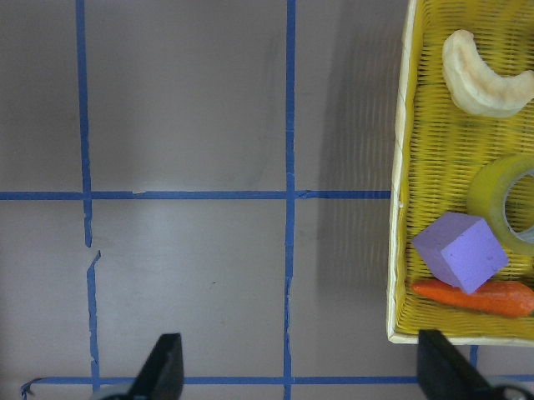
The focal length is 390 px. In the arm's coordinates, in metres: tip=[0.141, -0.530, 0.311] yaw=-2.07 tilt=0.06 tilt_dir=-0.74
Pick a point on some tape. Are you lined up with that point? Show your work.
Tape: pixel (494, 181)
Spot straight below the gripper: (277, 236)
Offset right in the picture ~ 0.235 m
Offset up in the picture ~ 0.061 m
Picture right, in the arm's axes = (cos(yaw), sin(yaw)) = (cos(-2.07), sin(-2.07)) = (-0.479, -0.878)
Picture up, in the arm's axes = (-sin(yaw), cos(yaw)) = (0.878, -0.479)
Move = offset right * picture right + offset up * picture up = 0.235 * (-0.479, -0.878) + 0.061 * (0.878, -0.479) = (-0.059, -0.236) m
Target = tip + move = (0.141, -0.530) + (-0.059, -0.236) = (0.082, -0.766) m
Length of the move = sqrt((-0.059)**2 + (-0.236)**2) = 0.243 m
Lined up (within 0.02 m)? 0.243 >= 0.02, so no
